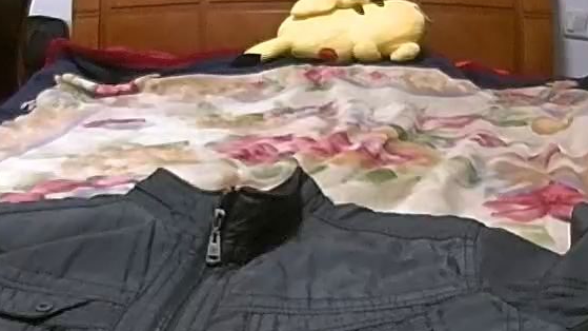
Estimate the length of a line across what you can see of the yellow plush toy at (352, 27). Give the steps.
True span ≈ 39.2 cm
Opposite edges: (280, 27), (424, 27)
Span in the image = 424 - 280 = 144 px
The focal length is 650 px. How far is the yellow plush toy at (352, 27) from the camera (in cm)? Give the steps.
Distance = focal length * true span / span in the image = 650 * 39.2 / 144 = 176.9 cm
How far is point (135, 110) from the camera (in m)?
1.354
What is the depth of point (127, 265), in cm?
47.8
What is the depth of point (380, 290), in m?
0.437
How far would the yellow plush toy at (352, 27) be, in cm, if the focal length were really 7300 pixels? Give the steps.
Distance = focal length * true span / span in the image = 7300 * 39.2 / 144 = 1987.2 cm
